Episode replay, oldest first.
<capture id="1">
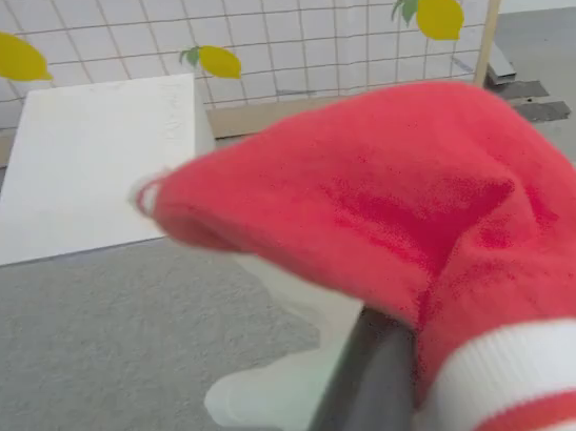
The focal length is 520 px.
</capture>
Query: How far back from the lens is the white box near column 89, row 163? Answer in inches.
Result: 28.3 inches
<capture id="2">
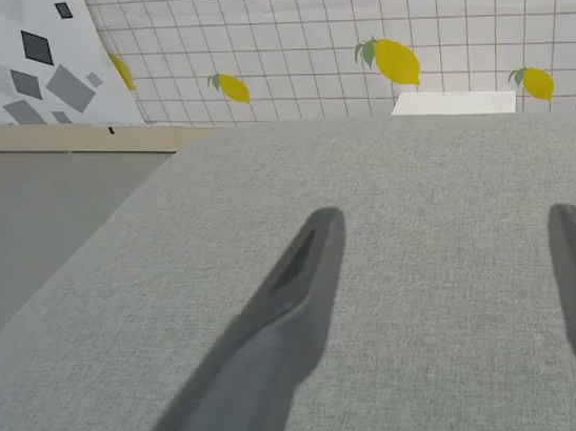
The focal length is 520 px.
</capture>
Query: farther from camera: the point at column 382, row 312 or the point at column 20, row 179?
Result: the point at column 20, row 179
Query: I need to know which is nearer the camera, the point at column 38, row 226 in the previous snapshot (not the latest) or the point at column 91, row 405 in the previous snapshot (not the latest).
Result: the point at column 91, row 405 in the previous snapshot (not the latest)
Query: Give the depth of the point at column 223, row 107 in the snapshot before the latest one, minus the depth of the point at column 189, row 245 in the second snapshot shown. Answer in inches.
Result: 19.6 inches
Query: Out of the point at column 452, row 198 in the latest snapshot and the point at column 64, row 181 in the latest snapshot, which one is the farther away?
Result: the point at column 64, row 181 in the latest snapshot
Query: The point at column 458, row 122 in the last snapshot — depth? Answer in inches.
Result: 16.2 inches
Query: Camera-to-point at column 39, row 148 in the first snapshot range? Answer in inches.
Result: 29.4 inches
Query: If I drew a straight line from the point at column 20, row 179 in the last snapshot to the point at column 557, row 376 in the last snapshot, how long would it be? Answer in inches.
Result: 54.5 inches
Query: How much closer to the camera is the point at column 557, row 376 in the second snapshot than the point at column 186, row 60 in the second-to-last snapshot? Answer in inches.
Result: 22.9 inches
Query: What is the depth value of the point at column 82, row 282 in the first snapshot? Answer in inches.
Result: 14.0 inches
